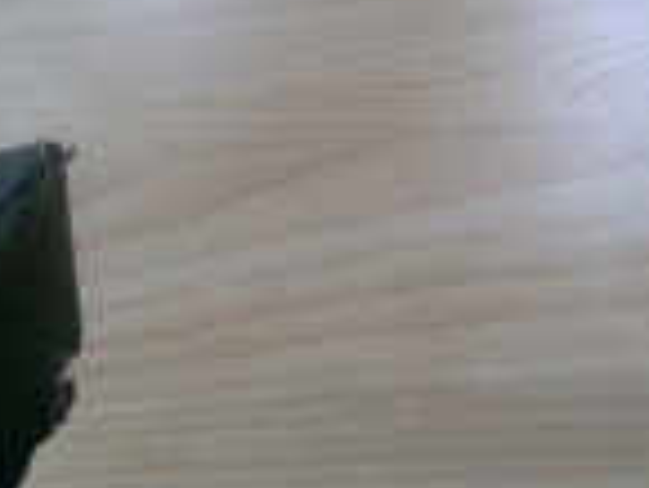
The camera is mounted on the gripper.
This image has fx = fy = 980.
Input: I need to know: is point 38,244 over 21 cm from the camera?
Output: no
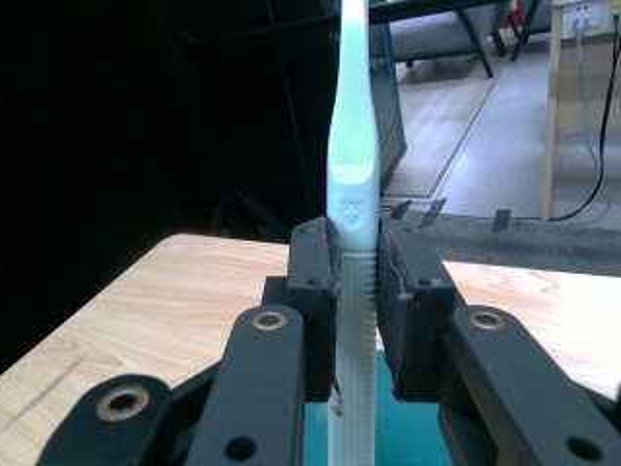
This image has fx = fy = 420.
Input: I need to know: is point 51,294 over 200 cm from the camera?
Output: no
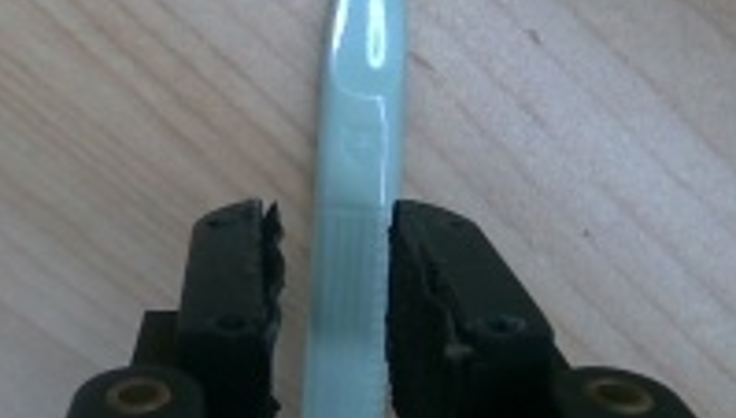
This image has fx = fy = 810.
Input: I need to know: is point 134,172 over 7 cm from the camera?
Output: yes
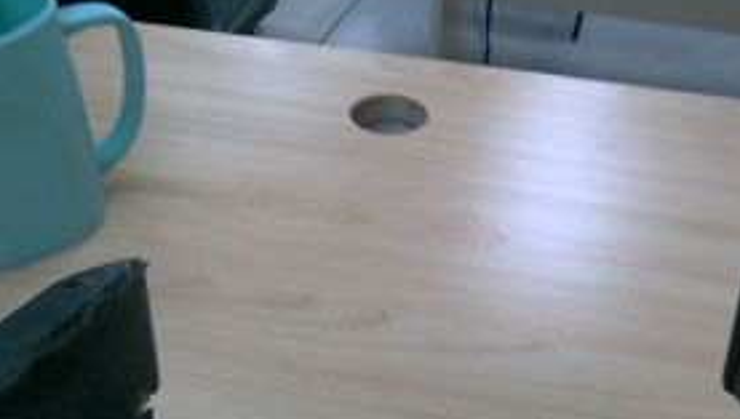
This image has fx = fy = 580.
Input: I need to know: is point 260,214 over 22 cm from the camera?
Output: yes
